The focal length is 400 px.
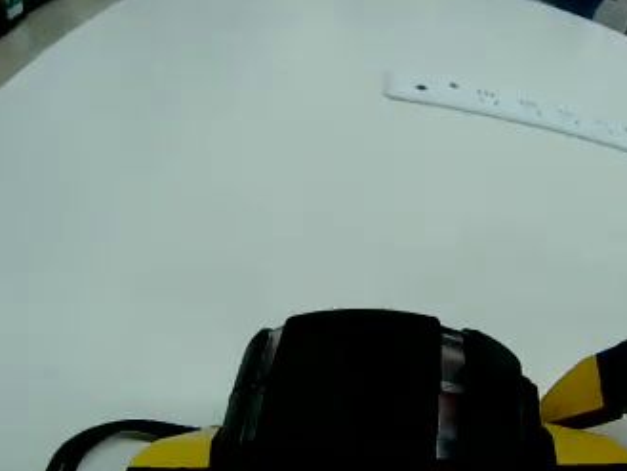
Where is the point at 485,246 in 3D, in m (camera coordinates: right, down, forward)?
(0.093, 0.006, 0.207)

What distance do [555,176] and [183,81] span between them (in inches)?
12.41

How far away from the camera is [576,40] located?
51.6 centimetres

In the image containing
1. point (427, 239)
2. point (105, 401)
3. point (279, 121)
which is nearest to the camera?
point (105, 401)

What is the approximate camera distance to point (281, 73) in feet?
1.098

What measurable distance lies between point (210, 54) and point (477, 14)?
16.53 inches

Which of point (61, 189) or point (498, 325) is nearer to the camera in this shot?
point (498, 325)

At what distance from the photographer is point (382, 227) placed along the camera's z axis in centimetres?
21.6

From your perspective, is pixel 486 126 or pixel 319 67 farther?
pixel 319 67

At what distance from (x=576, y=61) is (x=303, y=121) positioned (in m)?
0.428

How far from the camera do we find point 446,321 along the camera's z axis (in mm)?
177

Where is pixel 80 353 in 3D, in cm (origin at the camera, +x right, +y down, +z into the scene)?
(-11.3, 5.4, 16.3)

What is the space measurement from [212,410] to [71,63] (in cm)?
42.0

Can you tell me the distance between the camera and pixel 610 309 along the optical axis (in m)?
0.177

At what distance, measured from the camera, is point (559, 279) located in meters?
0.192

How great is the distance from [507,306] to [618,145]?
0.250m

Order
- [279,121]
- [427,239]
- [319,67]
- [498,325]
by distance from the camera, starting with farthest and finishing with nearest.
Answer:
[319,67] → [279,121] → [427,239] → [498,325]

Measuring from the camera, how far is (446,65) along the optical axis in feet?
1.196

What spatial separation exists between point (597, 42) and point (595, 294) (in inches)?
25.23

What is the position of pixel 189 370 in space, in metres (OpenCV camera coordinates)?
(-0.055, 0.056, 0.161)

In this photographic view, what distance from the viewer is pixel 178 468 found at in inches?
3.28

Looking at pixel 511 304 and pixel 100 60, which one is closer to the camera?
pixel 511 304

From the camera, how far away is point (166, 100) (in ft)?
0.998
